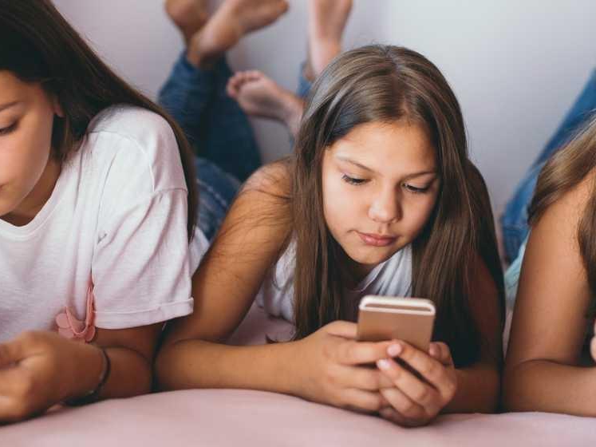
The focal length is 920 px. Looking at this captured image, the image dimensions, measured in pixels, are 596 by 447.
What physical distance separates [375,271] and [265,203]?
18 cm

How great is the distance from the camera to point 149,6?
7.39 feet

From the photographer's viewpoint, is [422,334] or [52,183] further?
[52,183]

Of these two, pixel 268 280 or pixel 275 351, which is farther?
pixel 268 280

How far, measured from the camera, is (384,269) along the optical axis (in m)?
1.25

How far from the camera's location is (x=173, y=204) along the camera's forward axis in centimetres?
117

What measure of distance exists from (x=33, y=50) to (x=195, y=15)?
969mm

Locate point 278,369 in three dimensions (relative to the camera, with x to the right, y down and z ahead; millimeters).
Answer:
(-23, 173, 1083)

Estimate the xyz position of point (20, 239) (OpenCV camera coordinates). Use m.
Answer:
(-0.35, 0.02, 1.18)

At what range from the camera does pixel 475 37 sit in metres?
2.24

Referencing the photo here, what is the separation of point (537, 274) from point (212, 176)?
2.96 feet

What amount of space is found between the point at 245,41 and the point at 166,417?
1496mm

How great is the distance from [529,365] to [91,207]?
1.92 feet

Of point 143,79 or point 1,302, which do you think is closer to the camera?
point 1,302

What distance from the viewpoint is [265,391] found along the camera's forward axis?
108 cm

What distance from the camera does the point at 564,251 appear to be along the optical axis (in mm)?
1132

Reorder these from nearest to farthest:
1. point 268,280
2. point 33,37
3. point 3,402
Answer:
point 3,402, point 33,37, point 268,280

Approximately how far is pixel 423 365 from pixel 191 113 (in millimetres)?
1235

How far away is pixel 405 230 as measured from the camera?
3.59 ft

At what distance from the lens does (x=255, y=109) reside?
200 centimetres

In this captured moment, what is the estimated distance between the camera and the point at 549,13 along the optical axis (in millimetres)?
2208

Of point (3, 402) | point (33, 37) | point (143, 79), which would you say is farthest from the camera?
point (143, 79)

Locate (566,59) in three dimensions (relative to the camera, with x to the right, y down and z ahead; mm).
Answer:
(659, -402, 2228)
